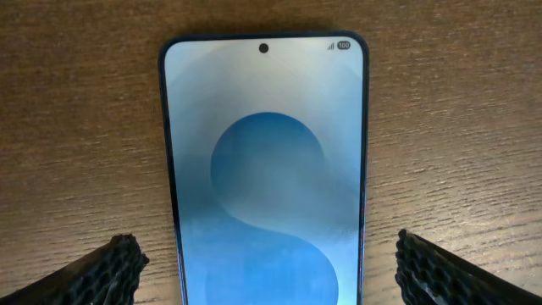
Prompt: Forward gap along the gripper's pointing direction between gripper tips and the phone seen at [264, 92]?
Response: About 0.030m along the axis.

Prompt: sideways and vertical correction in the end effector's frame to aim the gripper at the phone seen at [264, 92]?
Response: Go 0.002m to the left and 0.047m up.

